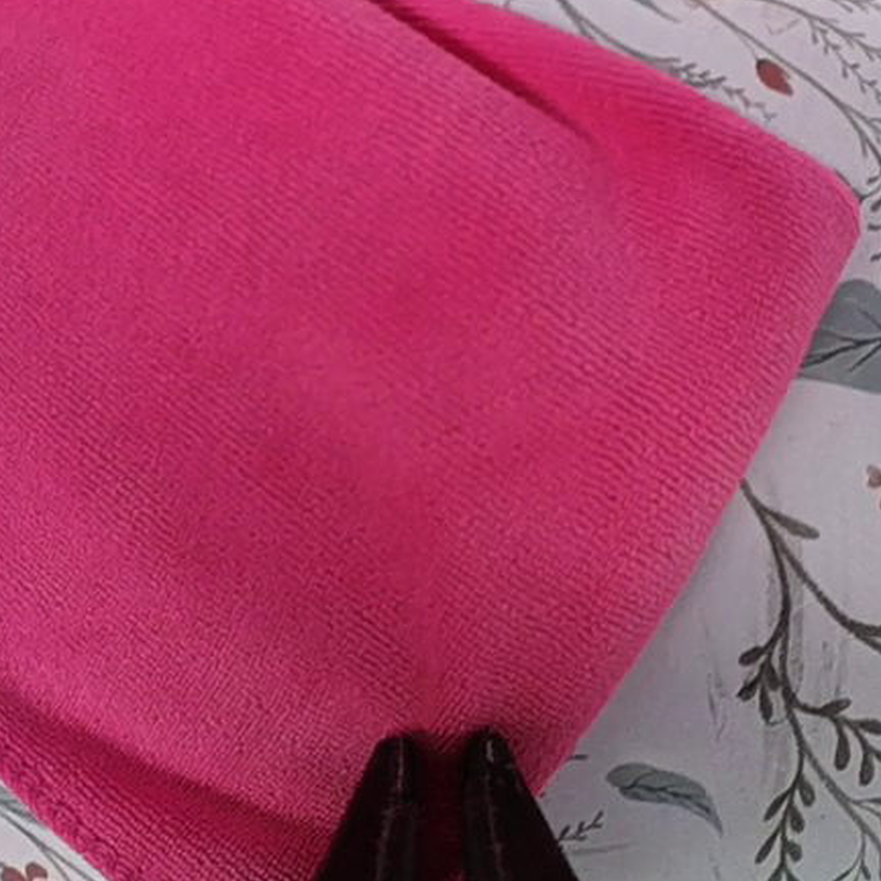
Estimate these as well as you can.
Which gripper-frame move puts the fingers right at the pink towel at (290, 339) in inches? left 0.8 in / up 2.2 in / forward 1.1 in
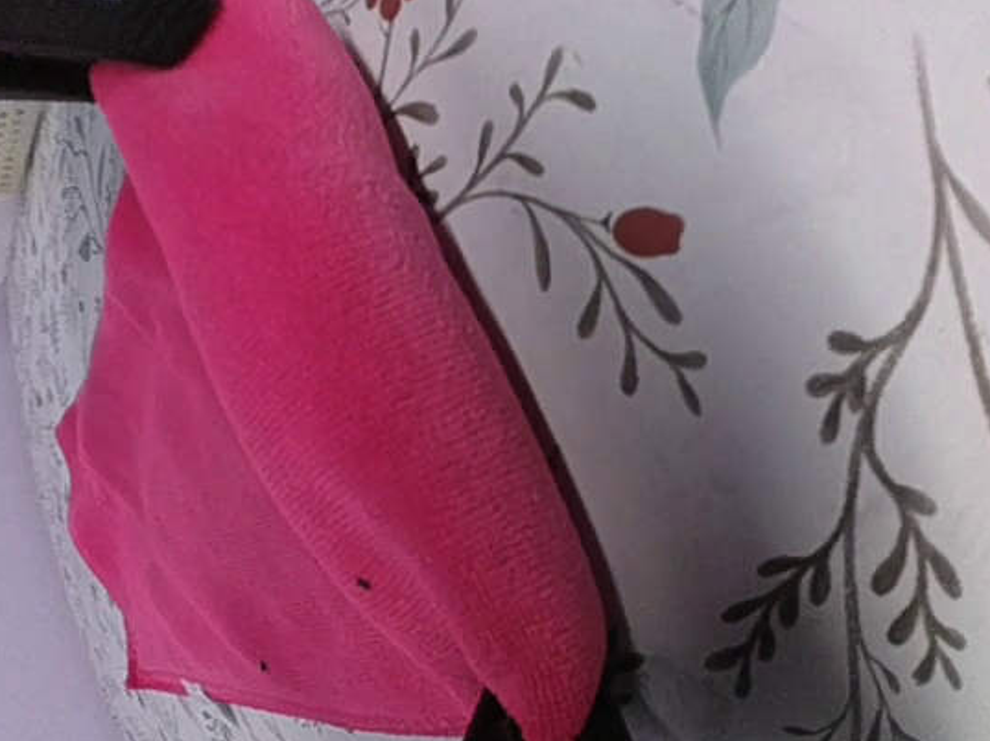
Which gripper-frame move puts the fingers right at the bright pink cloth towel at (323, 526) in inches? left 1.3 in / up 1.1 in / forward 0.3 in
